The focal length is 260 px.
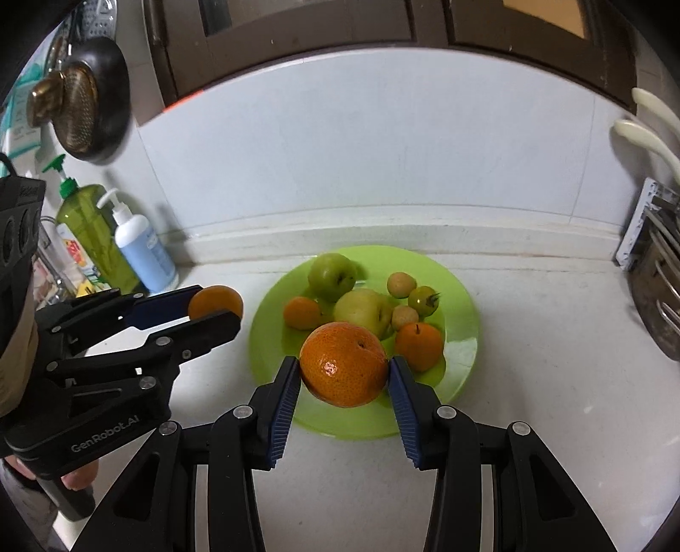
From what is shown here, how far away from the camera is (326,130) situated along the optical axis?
0.24m

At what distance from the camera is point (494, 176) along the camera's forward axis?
0.25 metres

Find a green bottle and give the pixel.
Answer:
(91, 229)

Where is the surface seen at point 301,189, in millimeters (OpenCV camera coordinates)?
(-52, -125, 300)

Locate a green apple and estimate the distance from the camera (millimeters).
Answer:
[332, 271], 256 millimeters

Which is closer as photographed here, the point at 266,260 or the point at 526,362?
the point at 526,362

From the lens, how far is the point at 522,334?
22.3 centimetres

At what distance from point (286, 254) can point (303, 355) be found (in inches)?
10.41

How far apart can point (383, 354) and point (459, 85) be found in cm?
26.3

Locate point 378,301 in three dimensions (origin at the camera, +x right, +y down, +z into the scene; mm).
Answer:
(30, 9, 221)

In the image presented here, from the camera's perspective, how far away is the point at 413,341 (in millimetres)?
199

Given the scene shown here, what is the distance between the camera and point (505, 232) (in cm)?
28.2

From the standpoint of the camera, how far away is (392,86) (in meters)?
0.20

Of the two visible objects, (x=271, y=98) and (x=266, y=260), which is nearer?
(x=271, y=98)

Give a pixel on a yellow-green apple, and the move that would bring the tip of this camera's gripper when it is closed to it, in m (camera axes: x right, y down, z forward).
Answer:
[361, 311], offset (0.014, -0.020, 0.087)

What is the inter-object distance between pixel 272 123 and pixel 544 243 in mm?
378

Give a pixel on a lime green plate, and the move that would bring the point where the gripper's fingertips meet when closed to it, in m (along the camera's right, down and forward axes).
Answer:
(460,297), offset (0.117, -0.031, 0.115)

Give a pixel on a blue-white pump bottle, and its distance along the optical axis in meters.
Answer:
(142, 251), 0.285 meters

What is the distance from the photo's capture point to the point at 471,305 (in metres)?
0.23

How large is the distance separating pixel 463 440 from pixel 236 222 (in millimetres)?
369

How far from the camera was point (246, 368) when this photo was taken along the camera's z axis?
0.804 feet

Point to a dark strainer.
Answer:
(85, 101)

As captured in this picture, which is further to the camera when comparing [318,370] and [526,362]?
[526,362]
